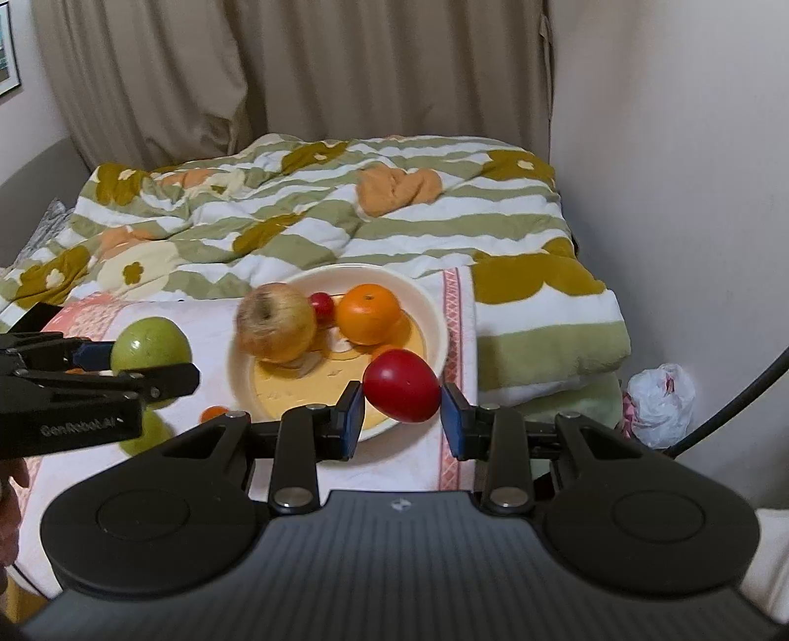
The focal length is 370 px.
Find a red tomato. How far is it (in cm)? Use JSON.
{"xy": [401, 386], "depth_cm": 13.5}
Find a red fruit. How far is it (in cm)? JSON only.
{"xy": [324, 319], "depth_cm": 35.2}
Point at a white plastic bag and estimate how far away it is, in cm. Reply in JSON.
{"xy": [664, 392], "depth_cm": 52.5}
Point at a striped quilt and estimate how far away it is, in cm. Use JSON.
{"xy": [220, 228], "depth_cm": 86.2}
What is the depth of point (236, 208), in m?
0.908
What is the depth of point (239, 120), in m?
1.174
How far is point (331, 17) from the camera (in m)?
0.986
